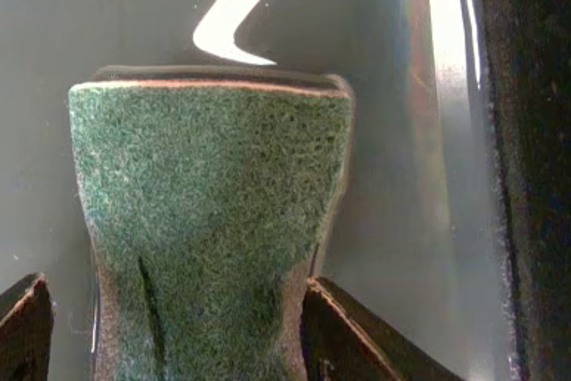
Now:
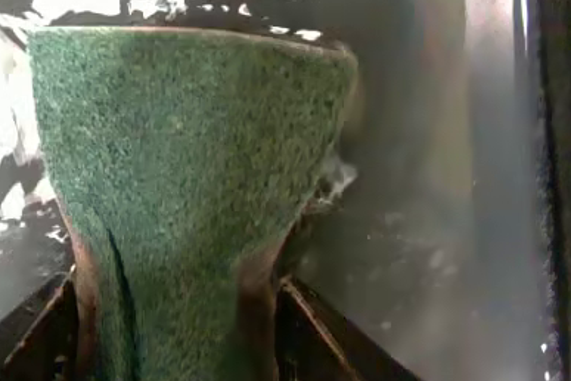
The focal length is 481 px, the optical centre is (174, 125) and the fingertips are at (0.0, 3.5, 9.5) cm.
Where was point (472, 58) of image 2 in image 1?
[440, 105]
